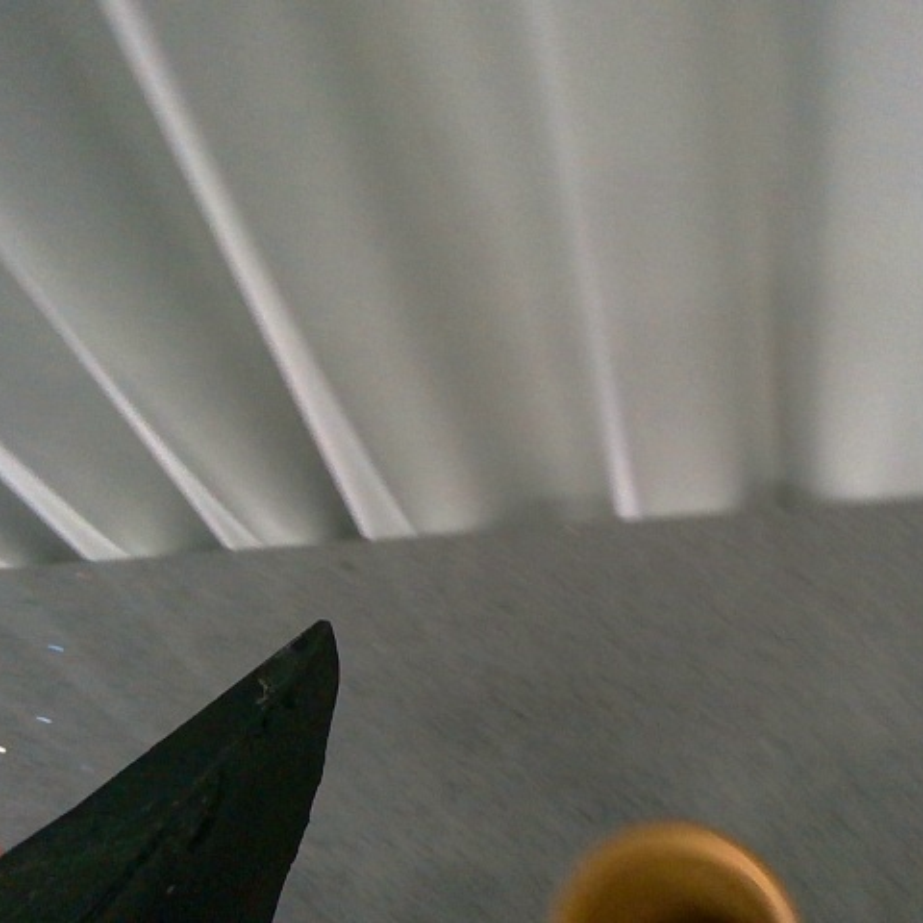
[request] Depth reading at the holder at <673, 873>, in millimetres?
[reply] Roughly 274 mm.
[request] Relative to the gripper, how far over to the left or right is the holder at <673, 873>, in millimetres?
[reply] 29 mm right or so.
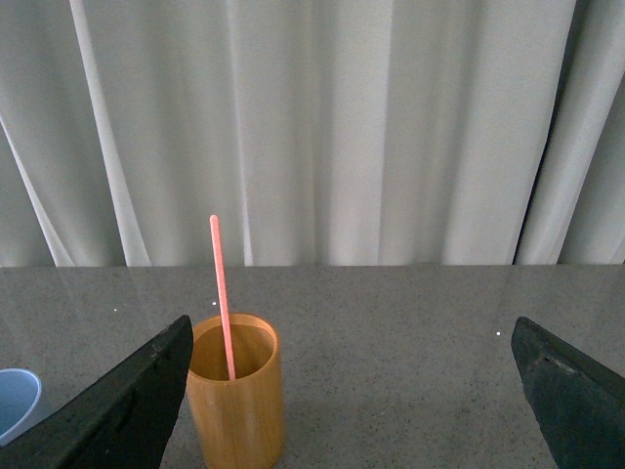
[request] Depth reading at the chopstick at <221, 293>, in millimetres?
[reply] Roughly 343 mm.
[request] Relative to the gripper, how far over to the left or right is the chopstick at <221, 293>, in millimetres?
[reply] 89 mm left or so.
